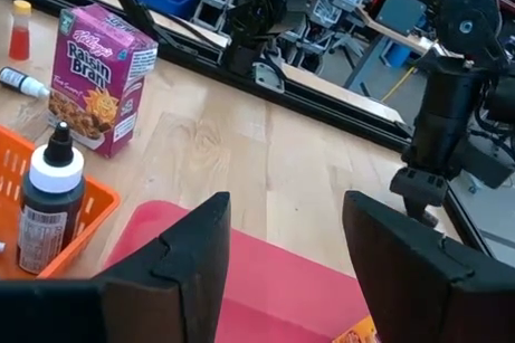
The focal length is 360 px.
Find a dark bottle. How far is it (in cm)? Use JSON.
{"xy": [54, 181], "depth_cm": 19.9}
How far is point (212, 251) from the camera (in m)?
0.079
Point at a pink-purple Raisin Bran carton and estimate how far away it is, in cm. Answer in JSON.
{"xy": [106, 53], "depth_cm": 28.9}
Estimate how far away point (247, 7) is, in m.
0.509
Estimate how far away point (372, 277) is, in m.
0.086
